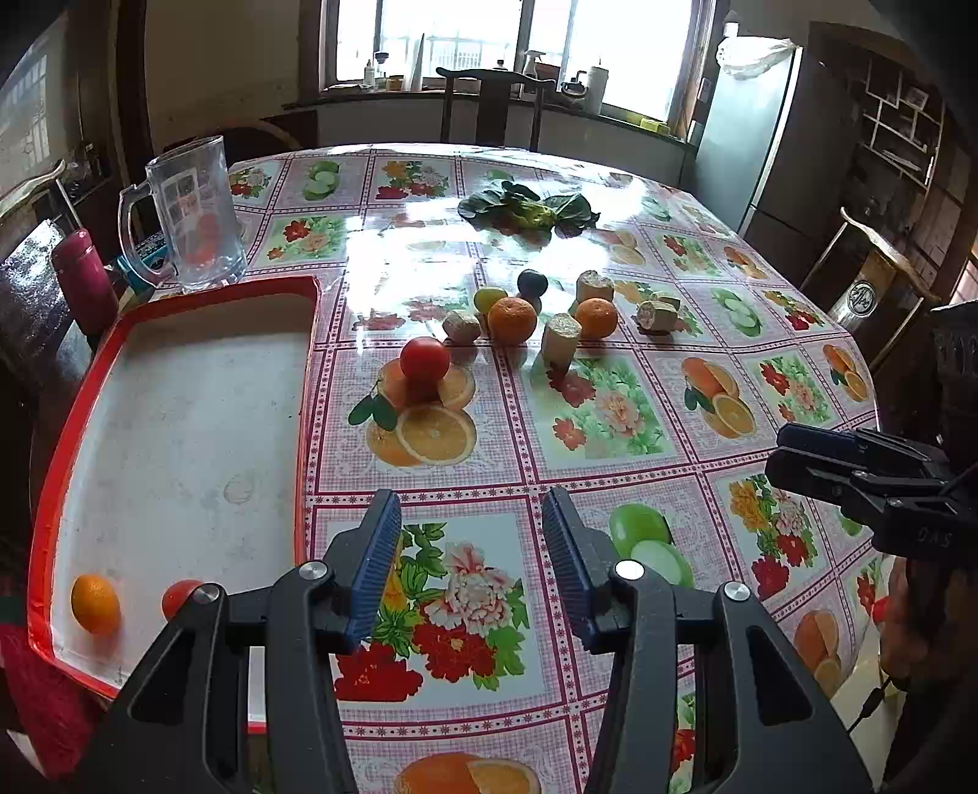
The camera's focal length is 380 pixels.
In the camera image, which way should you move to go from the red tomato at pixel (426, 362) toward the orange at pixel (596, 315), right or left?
Right
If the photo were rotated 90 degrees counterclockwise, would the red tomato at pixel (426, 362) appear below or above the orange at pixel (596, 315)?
Below
